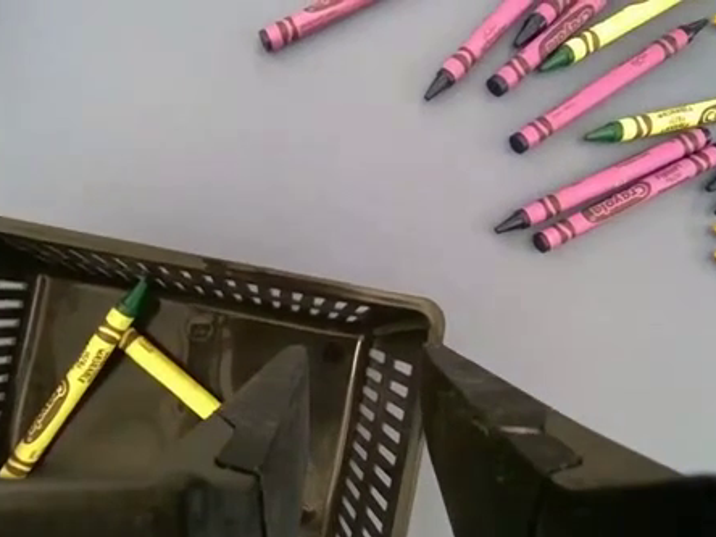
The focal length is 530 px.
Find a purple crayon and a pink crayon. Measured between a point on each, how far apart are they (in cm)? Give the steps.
Purple crayon: pixel (674, 174), depth ≈ 20.2 cm
Pink crayon: pixel (689, 142), depth ≈ 20.2 cm
Offset across the image ≈ 1.4 cm
Depth offset = 20.2 − 20.2 = 0.0 cm
Distance = √(offset across the image² + depth offset²) = √(1.4² + 0.0²) = 1.4 cm
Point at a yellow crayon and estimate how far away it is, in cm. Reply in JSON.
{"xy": [79, 378], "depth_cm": 18.9}
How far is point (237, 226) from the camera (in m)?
0.205
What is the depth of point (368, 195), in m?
0.206
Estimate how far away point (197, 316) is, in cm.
20.2
